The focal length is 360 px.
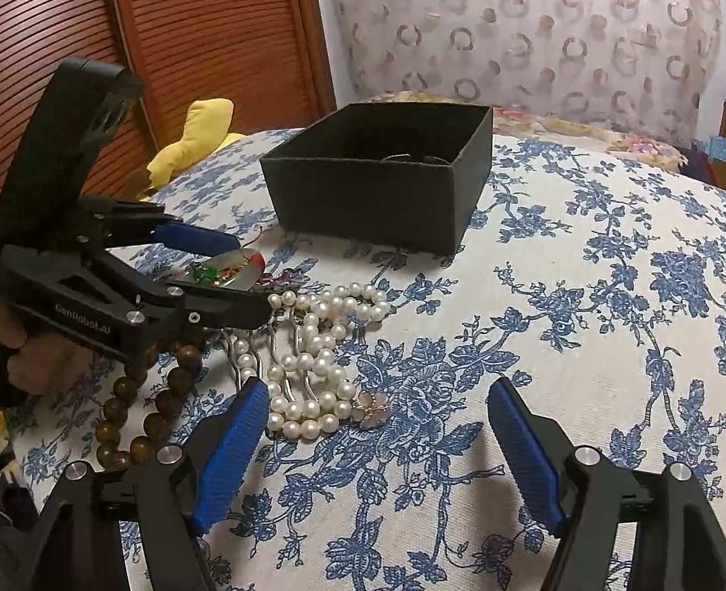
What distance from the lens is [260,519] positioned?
0.11 meters

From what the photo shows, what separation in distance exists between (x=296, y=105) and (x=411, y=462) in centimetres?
136.4

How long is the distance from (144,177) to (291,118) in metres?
0.80

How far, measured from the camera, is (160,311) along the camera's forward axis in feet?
0.39

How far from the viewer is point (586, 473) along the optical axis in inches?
2.43

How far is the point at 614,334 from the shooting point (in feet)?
0.46

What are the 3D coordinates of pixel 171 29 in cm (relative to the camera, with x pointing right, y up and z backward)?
(-52.9, 71.2, -64.6)

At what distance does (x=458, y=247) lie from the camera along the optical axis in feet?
0.65

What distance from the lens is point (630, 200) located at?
21.5 centimetres

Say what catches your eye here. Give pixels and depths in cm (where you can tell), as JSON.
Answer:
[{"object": "pearl necklace", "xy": [312, 359]}, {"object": "slatted wooden door", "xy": [151, 19]}, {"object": "yellow plush toy", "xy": [197, 135], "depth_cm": 60.1}, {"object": "blue-flowered bed cover", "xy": [639, 336], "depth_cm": 13.5}]

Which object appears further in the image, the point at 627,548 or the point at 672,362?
the point at 672,362

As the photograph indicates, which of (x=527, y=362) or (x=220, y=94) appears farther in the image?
(x=220, y=94)

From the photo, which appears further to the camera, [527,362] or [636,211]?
[636,211]

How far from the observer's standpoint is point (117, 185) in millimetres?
723

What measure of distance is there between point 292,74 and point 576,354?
1356mm

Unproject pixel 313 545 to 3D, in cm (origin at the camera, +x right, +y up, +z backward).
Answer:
(-1.9, -8.9, -10.2)

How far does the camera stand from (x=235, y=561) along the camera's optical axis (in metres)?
0.10

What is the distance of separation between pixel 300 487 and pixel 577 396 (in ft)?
0.39
